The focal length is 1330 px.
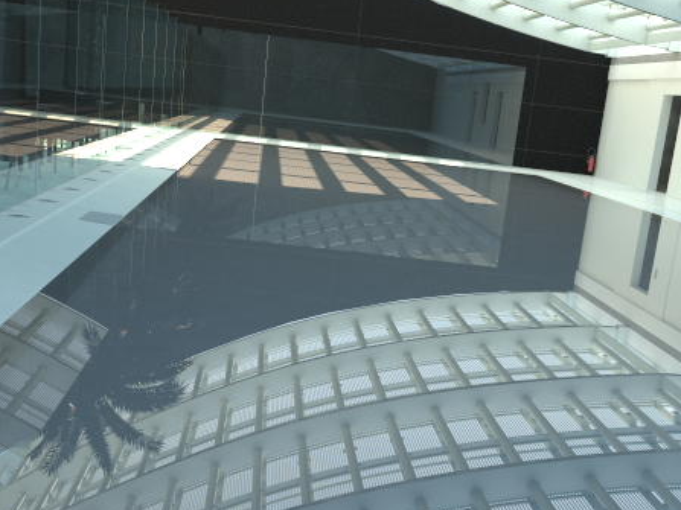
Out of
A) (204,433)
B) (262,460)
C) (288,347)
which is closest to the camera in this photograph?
(262,460)

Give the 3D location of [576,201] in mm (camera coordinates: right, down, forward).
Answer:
(4551, -976, 26580)

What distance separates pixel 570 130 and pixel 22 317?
111 ft

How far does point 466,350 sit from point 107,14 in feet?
42.6

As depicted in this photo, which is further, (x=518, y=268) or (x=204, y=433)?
(x=518, y=268)

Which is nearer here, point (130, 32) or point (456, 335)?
point (456, 335)

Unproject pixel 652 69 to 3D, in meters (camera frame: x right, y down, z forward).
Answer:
(7.86, -4.50, 35.46)

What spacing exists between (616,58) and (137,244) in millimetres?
29724

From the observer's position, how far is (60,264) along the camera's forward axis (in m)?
10.1

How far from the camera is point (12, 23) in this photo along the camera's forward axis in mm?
12947

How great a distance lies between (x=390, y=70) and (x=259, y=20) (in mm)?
3972

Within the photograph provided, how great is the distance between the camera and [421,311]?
386 inches

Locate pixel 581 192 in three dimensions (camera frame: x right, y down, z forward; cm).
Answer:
(530, -131, 3044)

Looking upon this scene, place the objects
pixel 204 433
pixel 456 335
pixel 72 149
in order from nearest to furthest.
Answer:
1. pixel 204 433
2. pixel 456 335
3. pixel 72 149

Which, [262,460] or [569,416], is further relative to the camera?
[569,416]

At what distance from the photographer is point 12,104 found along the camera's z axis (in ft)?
43.0

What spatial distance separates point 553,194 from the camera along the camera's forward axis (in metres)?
28.4

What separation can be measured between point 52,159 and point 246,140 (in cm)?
2146

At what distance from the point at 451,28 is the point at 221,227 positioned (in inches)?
1049

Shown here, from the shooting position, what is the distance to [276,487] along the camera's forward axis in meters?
4.89

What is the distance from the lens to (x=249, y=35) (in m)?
38.2

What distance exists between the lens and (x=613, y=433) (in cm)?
646

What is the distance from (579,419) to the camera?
22.0 feet
